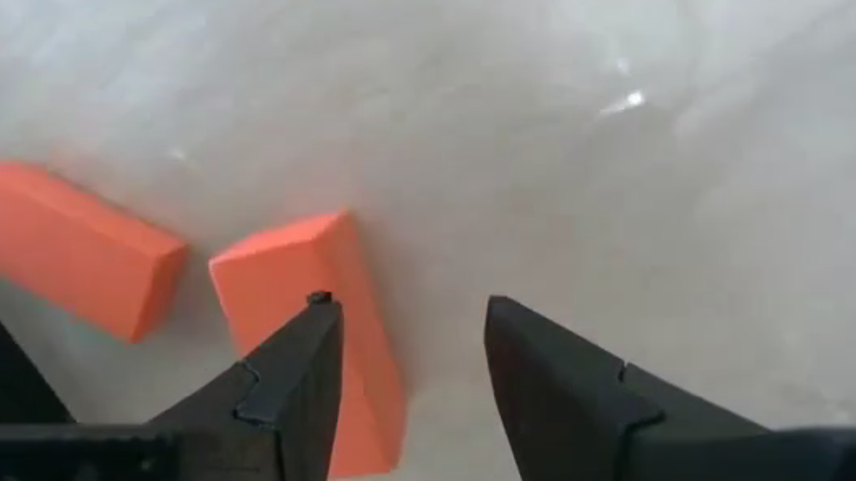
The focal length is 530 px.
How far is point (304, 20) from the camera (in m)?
0.141
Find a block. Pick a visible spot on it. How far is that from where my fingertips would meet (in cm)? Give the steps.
Where the fingertips would meet: at (417, 317), depth ≈ 11.0 cm
Block: at (43, 235), depth ≈ 14.7 cm
Forward = object depth - fingertip depth = 14.7 - 11.0 = 3.7 cm
Right of the fingertips ≈ -10.2 cm
Down from the fingertips ≈ -1.6 cm
Distance = √(forward² + right² + down²) = √(3.7² + (-10.2)² + (-1.6)²) = 11.0 cm
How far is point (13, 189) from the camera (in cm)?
14.8
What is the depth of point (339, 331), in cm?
9.3
